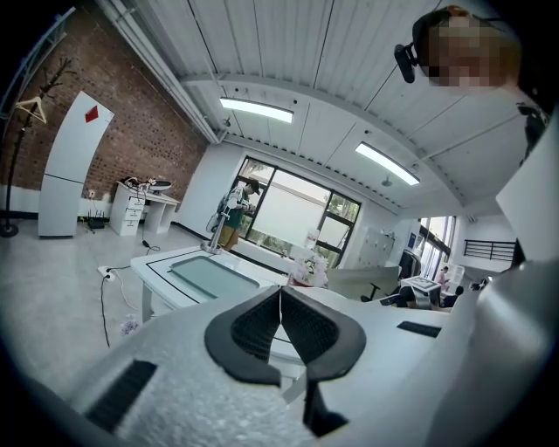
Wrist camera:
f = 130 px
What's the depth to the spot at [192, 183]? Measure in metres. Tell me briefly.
3.23 metres or so.
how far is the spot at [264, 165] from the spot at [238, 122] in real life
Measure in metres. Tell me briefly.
About 1.31 metres apart.
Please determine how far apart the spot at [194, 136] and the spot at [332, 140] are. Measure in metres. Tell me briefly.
Around 3.20 metres.
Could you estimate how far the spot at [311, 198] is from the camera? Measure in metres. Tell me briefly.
3.48 metres from the camera.
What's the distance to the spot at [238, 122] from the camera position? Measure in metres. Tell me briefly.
2.56 metres from the camera.
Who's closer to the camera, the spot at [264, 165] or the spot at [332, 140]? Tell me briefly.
The spot at [332, 140] is the nearer one.
